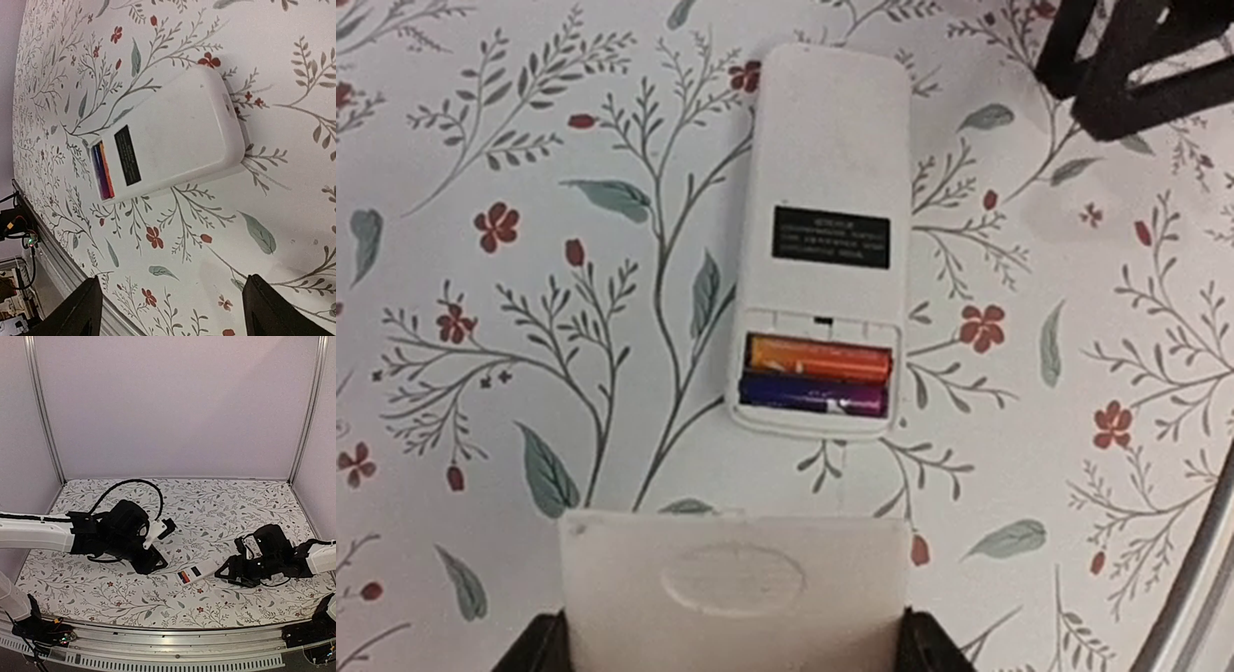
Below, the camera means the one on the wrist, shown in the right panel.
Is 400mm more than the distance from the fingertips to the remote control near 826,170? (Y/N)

Y.

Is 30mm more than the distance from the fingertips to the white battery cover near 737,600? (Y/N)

Y.

